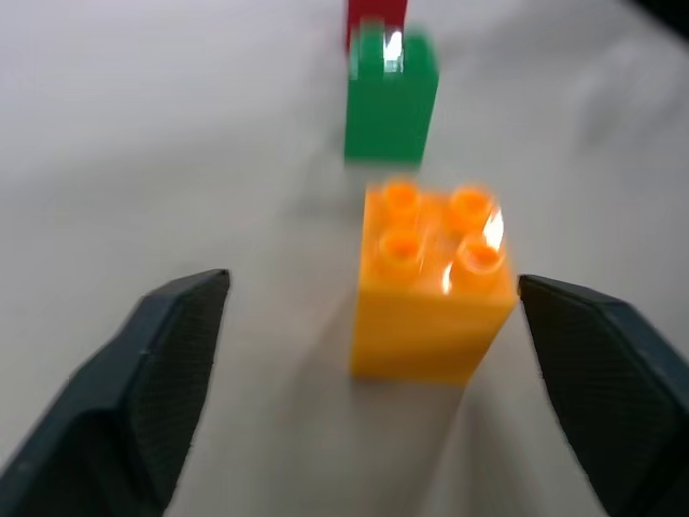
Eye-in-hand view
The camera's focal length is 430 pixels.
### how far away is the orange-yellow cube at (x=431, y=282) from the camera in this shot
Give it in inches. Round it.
Somewhere near 4 in.

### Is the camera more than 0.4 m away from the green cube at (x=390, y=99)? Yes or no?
no

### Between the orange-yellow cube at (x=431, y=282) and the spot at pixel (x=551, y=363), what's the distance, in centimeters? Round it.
Around 3 cm.

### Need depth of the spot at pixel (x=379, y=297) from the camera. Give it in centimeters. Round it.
That's 9 cm.

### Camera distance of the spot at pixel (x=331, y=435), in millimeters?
I'd estimate 103 mm.

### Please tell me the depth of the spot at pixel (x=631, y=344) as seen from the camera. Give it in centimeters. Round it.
The camera is 7 cm from the spot at pixel (x=631, y=344).

